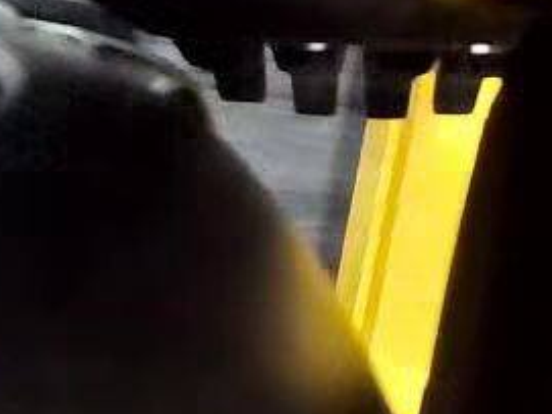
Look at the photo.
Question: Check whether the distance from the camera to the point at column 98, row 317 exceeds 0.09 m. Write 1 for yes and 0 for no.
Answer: 0

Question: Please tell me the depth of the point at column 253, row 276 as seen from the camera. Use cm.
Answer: 7.7 cm, roughly.

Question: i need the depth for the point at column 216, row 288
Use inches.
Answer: Close to 3.0 in.

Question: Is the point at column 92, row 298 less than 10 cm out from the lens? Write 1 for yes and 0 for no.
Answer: 1

